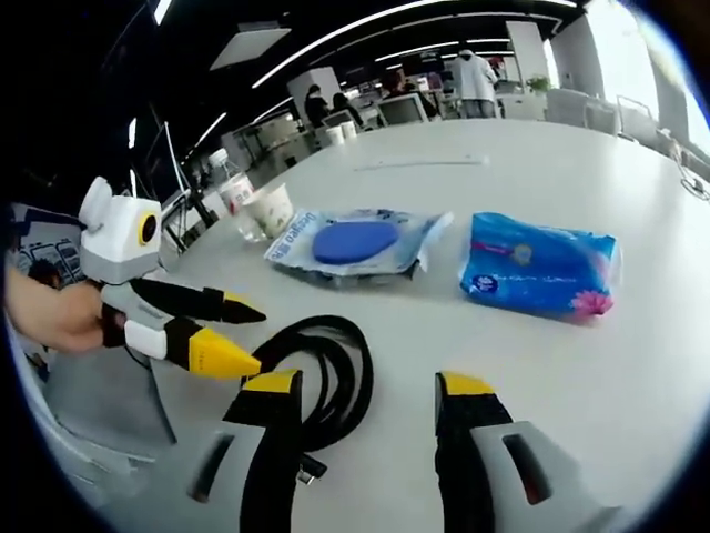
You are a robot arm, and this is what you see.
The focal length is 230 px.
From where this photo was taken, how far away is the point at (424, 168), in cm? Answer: about 40 centimeters
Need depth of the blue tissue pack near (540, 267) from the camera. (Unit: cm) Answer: about 15 centimeters
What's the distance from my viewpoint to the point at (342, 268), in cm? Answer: about 23 centimeters
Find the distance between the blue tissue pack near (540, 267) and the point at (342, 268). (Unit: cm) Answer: about 18 centimeters
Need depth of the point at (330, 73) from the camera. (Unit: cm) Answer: about 400 centimeters
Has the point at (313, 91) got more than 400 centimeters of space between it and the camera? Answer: no
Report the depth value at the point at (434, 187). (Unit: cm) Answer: about 33 centimeters
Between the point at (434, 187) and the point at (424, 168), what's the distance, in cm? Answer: about 10 centimeters
